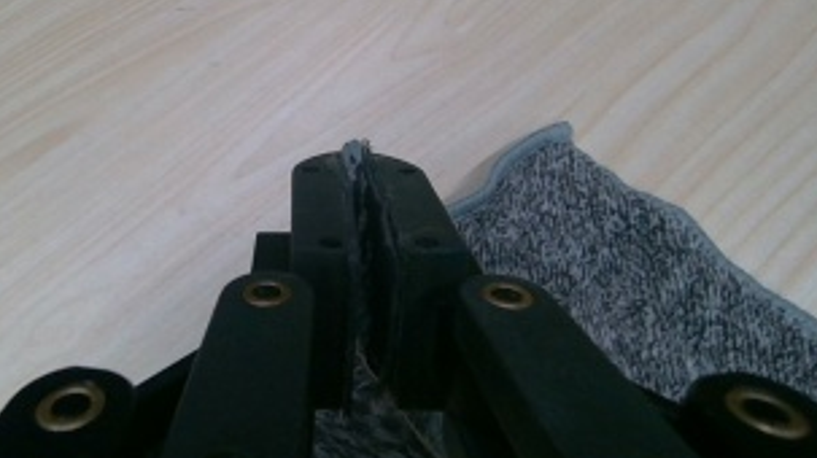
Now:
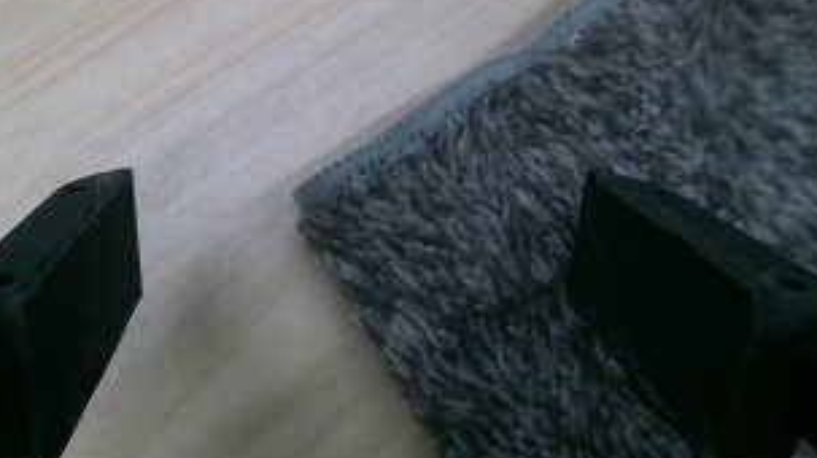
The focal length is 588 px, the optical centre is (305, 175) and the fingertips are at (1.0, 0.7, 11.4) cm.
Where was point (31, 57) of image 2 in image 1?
[75, 247]
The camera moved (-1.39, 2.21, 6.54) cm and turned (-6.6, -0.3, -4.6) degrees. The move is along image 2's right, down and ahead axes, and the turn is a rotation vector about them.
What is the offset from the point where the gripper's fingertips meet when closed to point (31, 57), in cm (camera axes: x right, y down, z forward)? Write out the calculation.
In image 1: (75, 247)
Lens distortion: small
With the camera's turn undone = (75, 247) rotated by (6.6, 0.3, 4.6) degrees = (78, 161)
Disparity in y = 161 - 57 = 104 px
Pixels from centre = 161 - 175 = -14 px
Depth = (focal length * move down - pixels from centre * move ahead) / disparity = (588 * 2.21 - (-14) * 6.54) / 104 = (1299.48 - (-91.56)) / 104 = 1391.04 / 104 = 13.4 cm
Right of the camera = (x - centre x) * depth / focal length = (31 - 305) * 13.4 / 588 = -6.2 cm
Down from the camera = (y - centre y) * depth / focal length = (57 - 175) * 13.4 / 588 = -2.7 cm
Offset = (right, down, depth) - fingertips = (-6.2, -2.7, 13.4) - (1.0, 0.7, 11.4) = (-7.2, -3.4, 2.0) cm
Would closing now pinch that exact spot? no
